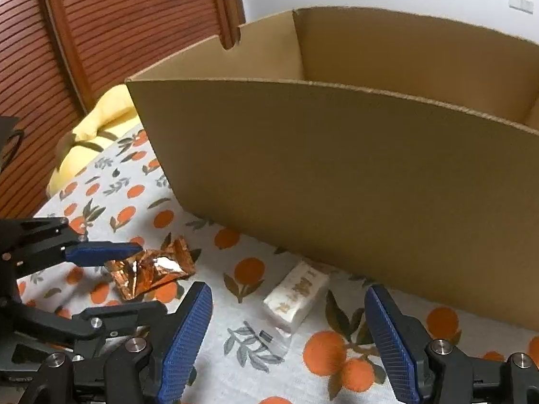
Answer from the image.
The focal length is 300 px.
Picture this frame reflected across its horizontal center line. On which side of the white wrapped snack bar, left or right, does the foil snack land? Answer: left
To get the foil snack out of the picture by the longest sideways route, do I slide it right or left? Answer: right
